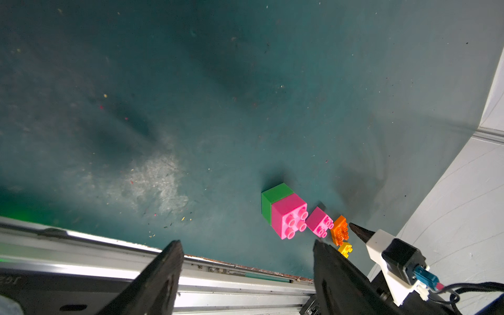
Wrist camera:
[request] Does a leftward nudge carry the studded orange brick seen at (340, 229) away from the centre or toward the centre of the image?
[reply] Toward the centre
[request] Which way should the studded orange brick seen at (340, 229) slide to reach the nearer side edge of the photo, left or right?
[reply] Right
